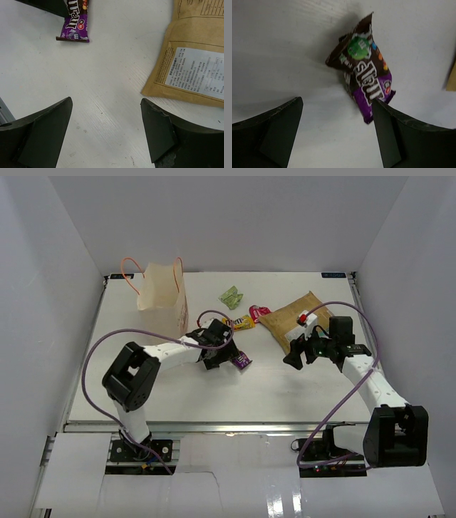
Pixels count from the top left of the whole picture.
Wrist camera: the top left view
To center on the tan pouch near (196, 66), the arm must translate right.
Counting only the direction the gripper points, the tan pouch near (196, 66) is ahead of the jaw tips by 0.06 m.
